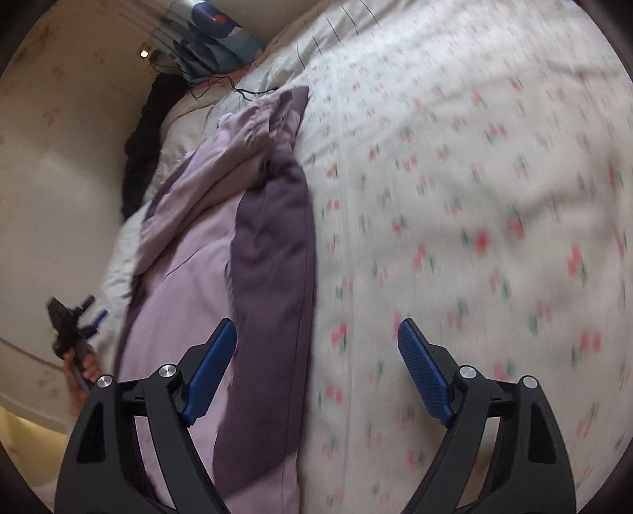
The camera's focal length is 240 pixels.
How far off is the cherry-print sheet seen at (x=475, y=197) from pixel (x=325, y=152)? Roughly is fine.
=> My estimate is 19 cm.
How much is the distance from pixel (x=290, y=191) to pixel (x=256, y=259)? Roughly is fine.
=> 8 cm
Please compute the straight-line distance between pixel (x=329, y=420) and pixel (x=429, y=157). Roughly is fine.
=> Estimated: 21 cm.
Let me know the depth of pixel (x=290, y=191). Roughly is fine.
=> Around 24 cm.
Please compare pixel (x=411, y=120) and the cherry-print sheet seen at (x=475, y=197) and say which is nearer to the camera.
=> Pretty sure it's the cherry-print sheet seen at (x=475, y=197).
